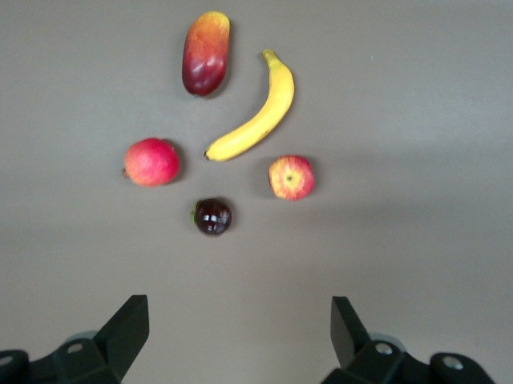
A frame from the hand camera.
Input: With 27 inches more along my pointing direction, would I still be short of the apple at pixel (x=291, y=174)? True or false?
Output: false
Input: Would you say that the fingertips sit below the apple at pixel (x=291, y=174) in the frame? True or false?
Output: true
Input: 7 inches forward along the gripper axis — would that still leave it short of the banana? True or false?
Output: true
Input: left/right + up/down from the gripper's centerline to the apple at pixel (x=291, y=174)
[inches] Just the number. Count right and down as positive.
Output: [2.2, -2.7]
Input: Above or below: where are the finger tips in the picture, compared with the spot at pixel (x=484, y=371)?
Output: above
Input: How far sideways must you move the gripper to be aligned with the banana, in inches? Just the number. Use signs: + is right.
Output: -1.2
